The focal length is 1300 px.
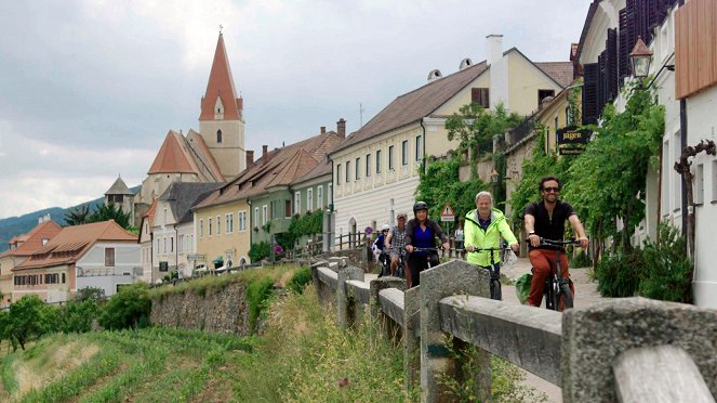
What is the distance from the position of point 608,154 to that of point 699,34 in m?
5.28

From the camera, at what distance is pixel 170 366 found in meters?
34.8

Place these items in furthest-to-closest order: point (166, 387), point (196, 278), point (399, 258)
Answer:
point (196, 278) → point (166, 387) → point (399, 258)

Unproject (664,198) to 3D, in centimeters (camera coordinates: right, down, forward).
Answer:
(589, -5, 2502)

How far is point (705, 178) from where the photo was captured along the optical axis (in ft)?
69.3

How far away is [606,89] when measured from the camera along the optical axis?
33062mm

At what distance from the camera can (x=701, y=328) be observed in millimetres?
3045

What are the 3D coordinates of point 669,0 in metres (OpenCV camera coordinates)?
(6.00, -3.87, 25.06)

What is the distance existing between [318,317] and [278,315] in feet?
15.7

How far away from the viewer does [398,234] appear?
73.1ft

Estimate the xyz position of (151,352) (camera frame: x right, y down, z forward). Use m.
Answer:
(-6.30, 4.60, 39.62)

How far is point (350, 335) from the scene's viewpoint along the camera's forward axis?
1216cm

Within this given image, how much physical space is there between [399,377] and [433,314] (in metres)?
1.86

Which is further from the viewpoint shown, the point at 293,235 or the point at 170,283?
the point at 293,235

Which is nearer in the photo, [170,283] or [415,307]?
[415,307]

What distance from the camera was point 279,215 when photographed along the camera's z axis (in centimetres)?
7931

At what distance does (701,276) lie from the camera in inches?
816

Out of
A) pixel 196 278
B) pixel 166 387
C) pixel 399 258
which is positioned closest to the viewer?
pixel 399 258

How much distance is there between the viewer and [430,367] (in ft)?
22.9

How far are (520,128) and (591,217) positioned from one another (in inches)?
788

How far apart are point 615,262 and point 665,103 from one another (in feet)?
11.3

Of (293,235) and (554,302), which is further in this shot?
(293,235)

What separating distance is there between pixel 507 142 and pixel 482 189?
2.15 metres
